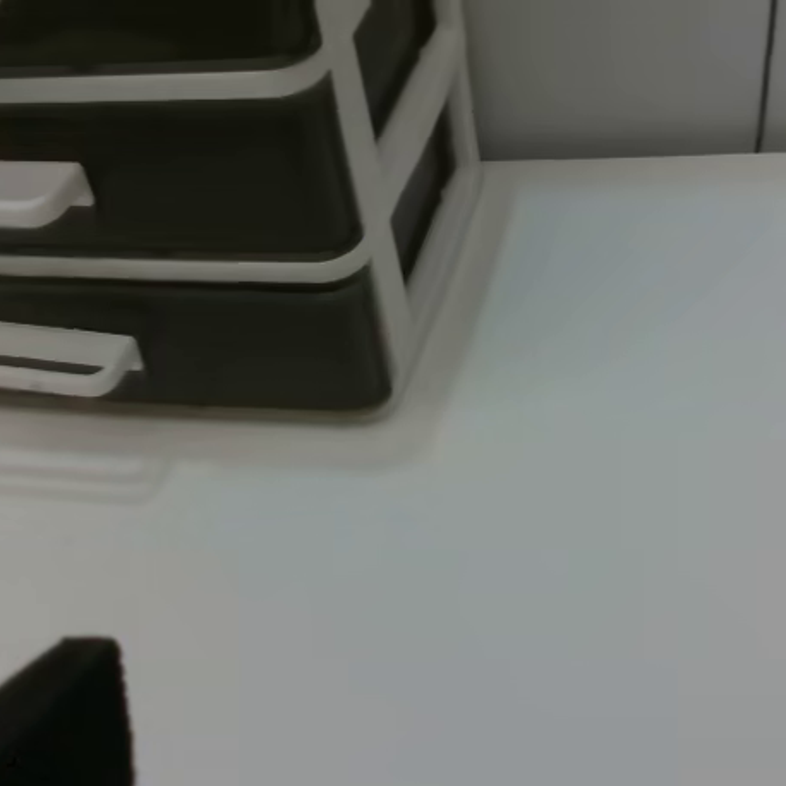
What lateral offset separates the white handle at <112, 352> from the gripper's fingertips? left by 172 millimetres
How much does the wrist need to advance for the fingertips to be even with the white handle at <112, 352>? ~388 millimetres
